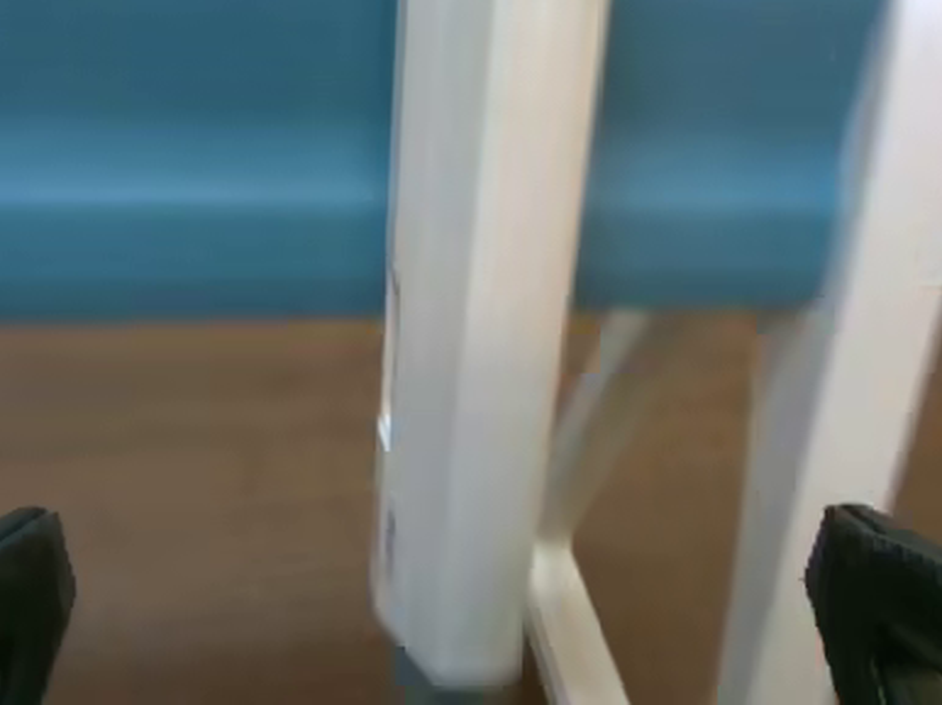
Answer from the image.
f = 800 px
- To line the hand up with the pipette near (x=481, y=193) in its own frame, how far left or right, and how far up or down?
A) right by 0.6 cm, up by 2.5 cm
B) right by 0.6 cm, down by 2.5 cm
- A) right by 0.6 cm, up by 2.5 cm
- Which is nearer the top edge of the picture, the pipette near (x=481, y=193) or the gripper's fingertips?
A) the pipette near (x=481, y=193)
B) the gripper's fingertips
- A) the pipette near (x=481, y=193)
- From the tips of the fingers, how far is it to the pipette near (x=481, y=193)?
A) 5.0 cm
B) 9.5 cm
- A) 5.0 cm
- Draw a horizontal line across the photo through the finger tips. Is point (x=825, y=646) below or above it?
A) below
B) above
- A) below
